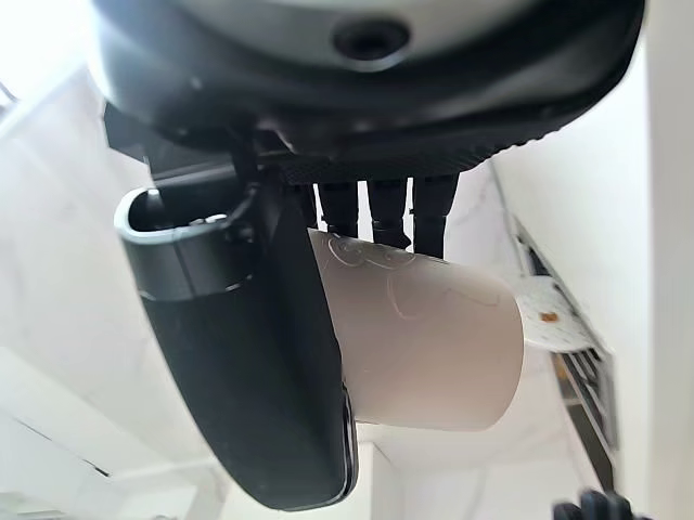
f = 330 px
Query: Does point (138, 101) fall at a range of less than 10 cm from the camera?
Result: Yes.
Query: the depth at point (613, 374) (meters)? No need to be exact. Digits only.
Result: 0.45
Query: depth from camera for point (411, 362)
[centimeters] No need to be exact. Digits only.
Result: 10
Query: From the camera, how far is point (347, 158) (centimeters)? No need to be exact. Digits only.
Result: 7
